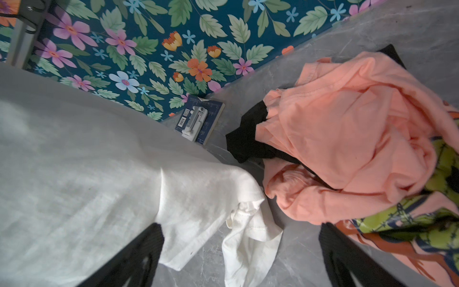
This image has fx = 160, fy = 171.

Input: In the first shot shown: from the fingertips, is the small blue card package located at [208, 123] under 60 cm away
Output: Yes.
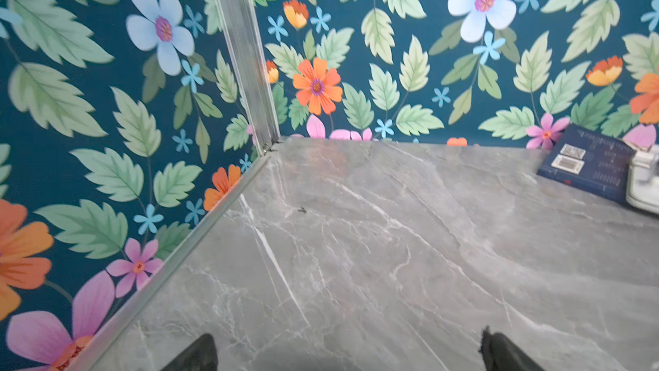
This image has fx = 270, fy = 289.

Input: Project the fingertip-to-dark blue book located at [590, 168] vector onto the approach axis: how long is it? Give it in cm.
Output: 25.1 cm.
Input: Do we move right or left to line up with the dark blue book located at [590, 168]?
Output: Right.
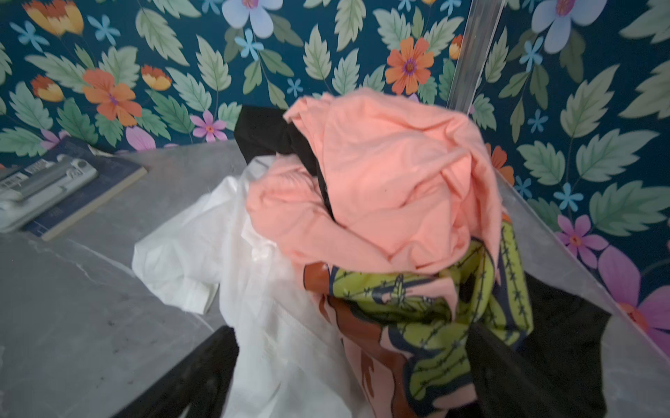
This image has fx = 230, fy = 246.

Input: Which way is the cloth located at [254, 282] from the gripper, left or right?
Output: Left.
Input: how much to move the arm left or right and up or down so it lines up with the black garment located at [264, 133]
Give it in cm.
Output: Left 8.6 cm, then up 3.8 cm.
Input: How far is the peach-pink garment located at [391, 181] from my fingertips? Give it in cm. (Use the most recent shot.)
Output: 11.0 cm.
